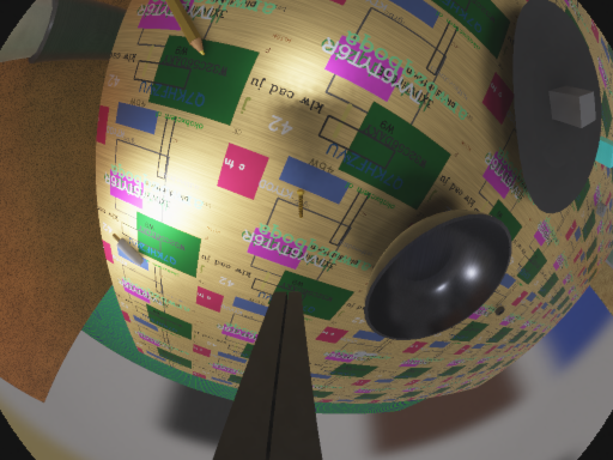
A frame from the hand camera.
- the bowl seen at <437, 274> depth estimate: 20cm
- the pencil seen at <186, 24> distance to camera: 8cm
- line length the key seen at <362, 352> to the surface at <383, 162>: 27cm
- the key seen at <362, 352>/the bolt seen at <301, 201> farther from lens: the key
